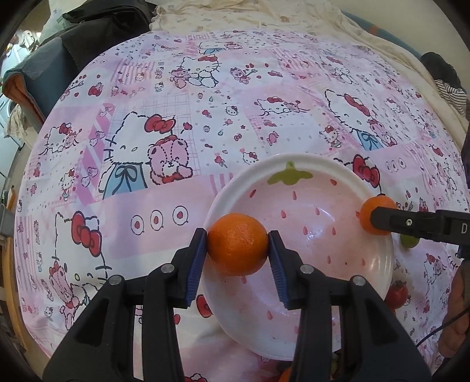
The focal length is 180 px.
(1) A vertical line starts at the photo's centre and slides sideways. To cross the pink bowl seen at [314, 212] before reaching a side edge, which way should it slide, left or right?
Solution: Right
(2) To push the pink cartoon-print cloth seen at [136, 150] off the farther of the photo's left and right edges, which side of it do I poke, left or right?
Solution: Left
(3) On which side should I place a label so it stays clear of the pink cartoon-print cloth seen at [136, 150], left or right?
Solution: Right
